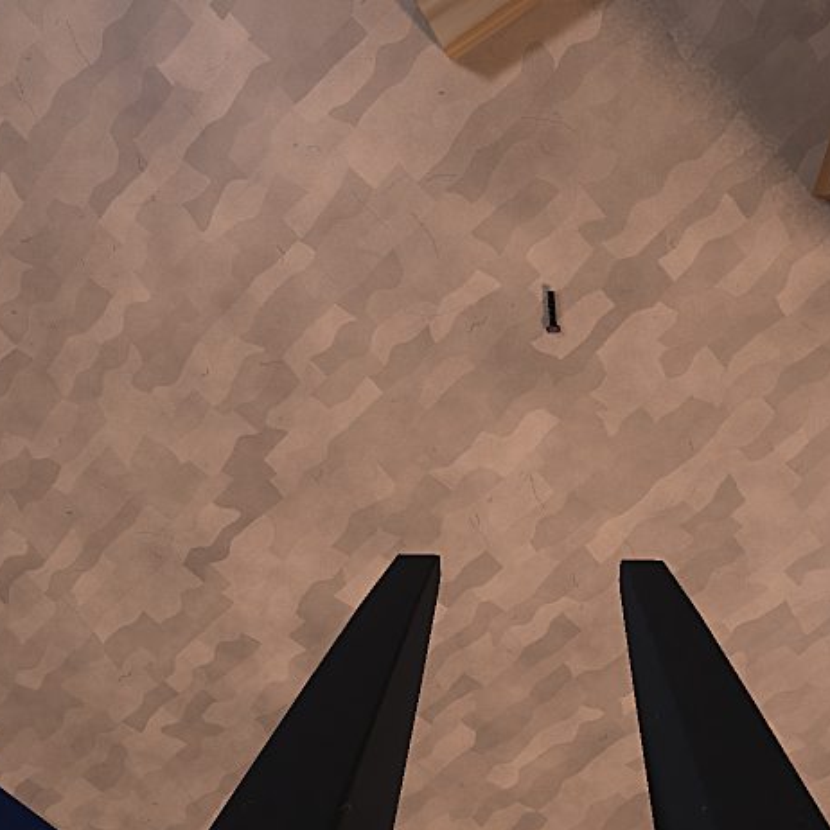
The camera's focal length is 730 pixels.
Operator: How far past the fingertips, in the pointing direction, is the bolt, in cm? Just the number.
Robot: 28.7
Operator: How far is it, along the gripper's heading, from the fingertips to the point at [442, 17], in cm? Just the number.
Robot: 26.7
Operator: Along the approach direction, how far is the point at [4, 295] past the fingertips, in cm? Just the number.
Robot: 30.3
Operator: How far must the fingertips go to be at the point at [424, 243], in cm? Just the number.
Robot: 30.2
